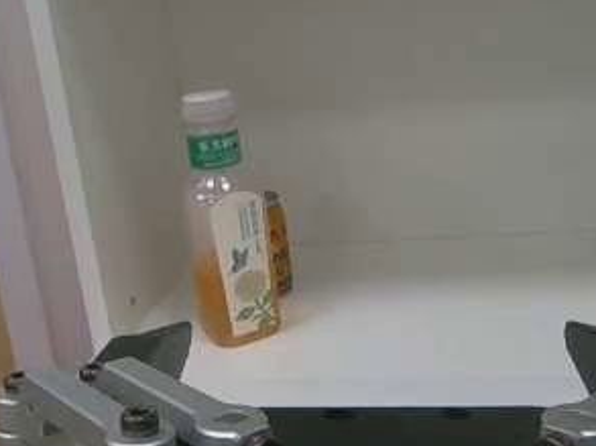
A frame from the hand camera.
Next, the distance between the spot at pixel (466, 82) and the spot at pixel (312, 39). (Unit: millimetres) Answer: My estimate is 159 millimetres.
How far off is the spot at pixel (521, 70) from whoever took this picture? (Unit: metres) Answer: The spot at pixel (521, 70) sits about 0.760 metres away.
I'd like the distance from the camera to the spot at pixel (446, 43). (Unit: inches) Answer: The spot at pixel (446, 43) sits about 30.1 inches away.
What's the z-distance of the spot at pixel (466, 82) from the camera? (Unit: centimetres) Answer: Depth: 77.4 centimetres.
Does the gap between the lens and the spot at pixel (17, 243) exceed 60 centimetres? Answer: yes
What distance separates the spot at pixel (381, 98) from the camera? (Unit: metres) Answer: I'd say 0.797 metres.
